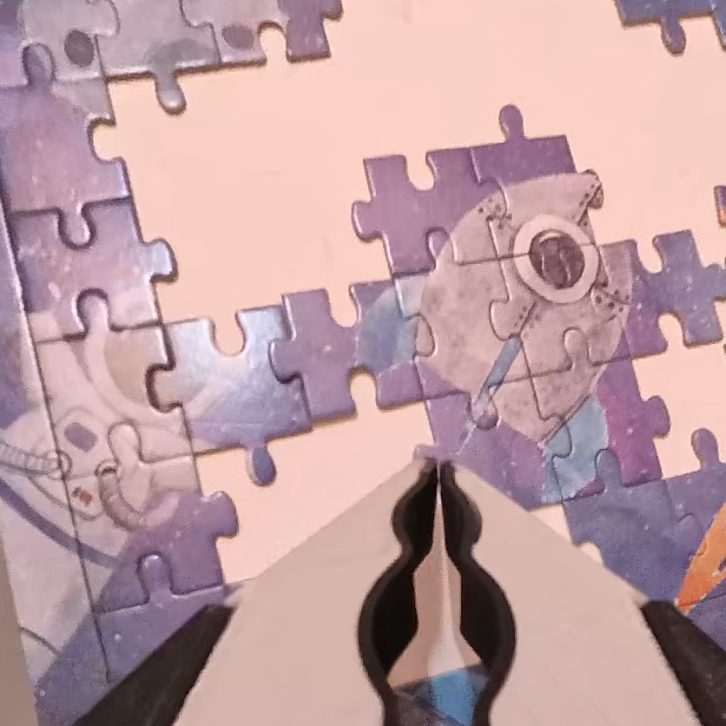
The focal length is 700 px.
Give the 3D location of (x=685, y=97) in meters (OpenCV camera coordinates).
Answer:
(0.090, -0.070, 0.206)

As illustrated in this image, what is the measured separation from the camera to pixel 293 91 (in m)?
0.200

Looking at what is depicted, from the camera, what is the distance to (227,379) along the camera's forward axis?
17.1 centimetres

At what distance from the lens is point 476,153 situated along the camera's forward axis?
0.195 metres

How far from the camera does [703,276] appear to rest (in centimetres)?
18.6

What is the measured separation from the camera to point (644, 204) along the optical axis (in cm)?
19.4

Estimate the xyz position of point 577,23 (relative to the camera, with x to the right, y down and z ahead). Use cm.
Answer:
(6.0, -8.8, 21.2)

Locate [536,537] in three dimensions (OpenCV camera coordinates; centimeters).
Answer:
(2.7, 2.7, 10.4)

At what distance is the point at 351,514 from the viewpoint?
0.114m

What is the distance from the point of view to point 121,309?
176 mm

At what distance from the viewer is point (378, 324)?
17.7 cm

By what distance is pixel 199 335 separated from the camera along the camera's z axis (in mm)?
174
